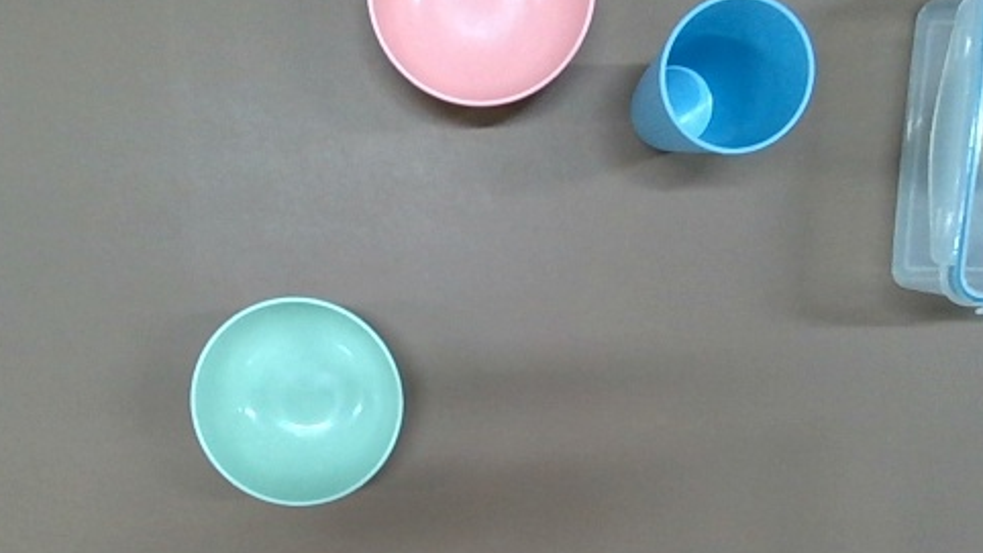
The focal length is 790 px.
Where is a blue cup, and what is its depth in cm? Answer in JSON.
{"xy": [729, 82], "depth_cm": 48.9}
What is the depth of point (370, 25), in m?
0.517
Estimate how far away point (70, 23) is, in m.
0.516
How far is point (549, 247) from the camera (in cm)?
53.9
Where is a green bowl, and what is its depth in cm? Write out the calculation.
Position in the image: (298, 398)
Edges: (190, 401), (402, 401)
Size in pixels = 402 - 190 = 212 px
Actual size ~ 13.7 cm
Depth = focal length * actual size / size in pixels = 790 * 13.7 / 212 = 51.1 cm
